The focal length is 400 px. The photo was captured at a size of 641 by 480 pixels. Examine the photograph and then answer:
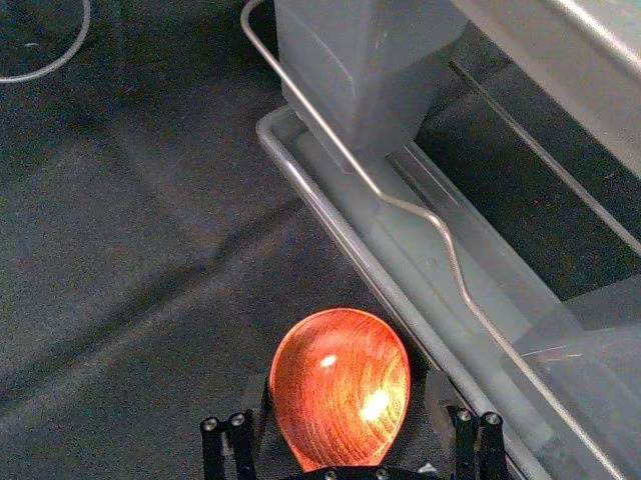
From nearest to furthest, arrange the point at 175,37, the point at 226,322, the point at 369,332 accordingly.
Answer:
the point at 369,332 → the point at 226,322 → the point at 175,37

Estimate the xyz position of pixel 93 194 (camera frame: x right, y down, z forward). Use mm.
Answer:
(-125, -26, 216)

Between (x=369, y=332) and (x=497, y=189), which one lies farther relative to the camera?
(x=497, y=189)

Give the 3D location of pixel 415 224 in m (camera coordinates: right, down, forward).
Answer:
(0.050, -0.009, 0.207)

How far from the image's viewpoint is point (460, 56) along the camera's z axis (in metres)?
0.270

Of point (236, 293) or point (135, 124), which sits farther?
point (135, 124)

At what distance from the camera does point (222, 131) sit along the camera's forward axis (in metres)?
0.235

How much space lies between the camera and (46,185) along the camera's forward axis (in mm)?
216

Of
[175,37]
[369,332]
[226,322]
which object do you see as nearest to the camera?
[369,332]

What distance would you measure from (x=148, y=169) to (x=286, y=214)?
0.274 feet

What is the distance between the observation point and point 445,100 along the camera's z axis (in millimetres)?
254

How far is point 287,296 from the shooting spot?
202 mm

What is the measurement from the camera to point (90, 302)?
0.641 feet

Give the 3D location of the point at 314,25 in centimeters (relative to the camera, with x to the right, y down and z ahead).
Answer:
(-0.2, -7.3, 13.2)

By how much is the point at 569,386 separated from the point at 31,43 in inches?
13.15

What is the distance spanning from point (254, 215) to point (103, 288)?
85mm

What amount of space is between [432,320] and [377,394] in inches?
1.73

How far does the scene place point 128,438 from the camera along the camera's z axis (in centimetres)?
17.6

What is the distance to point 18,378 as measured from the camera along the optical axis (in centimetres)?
18.2

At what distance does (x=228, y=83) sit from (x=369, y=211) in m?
0.125

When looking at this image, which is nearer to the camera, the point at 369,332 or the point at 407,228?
the point at 369,332

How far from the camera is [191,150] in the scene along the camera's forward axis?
22.9cm

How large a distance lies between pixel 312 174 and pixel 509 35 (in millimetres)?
152
